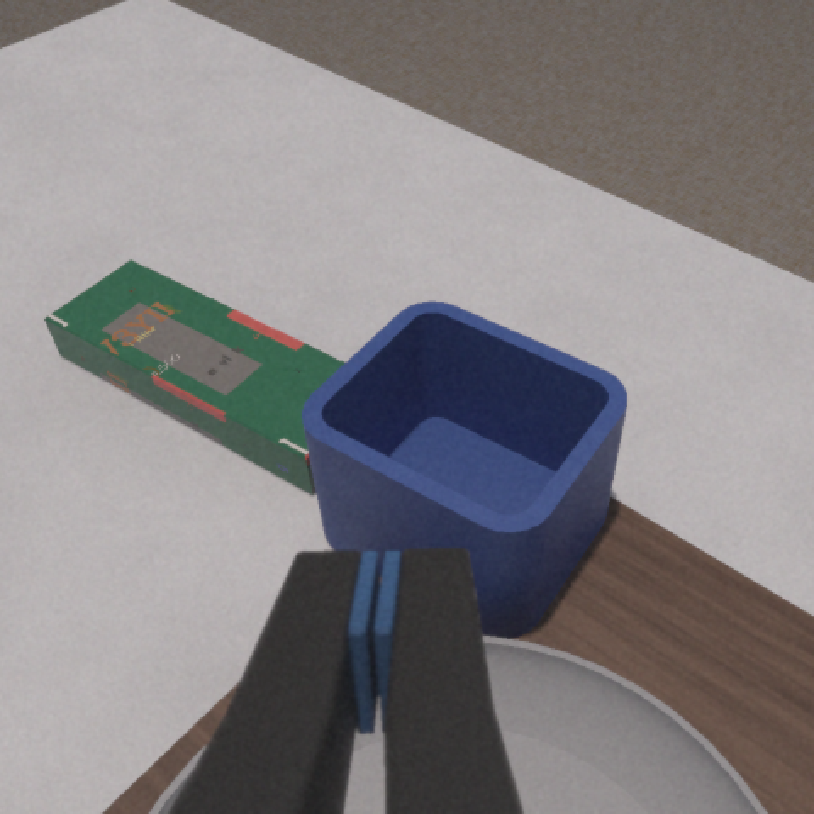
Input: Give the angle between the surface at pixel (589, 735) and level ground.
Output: 30°
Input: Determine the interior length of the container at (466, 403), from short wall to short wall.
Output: 0.072 metres
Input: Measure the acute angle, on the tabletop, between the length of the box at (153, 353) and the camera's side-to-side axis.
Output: 36°
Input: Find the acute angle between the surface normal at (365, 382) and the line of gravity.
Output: 90°
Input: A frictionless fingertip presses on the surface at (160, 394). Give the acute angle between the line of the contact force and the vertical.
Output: 90°
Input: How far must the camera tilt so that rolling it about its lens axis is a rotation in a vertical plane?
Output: 47°
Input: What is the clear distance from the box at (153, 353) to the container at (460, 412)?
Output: 0.009 metres
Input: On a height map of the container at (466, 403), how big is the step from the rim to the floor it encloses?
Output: 0.052 metres
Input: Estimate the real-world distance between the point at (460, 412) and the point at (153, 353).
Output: 0.118 metres
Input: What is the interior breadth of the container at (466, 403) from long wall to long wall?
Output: 0.061 metres
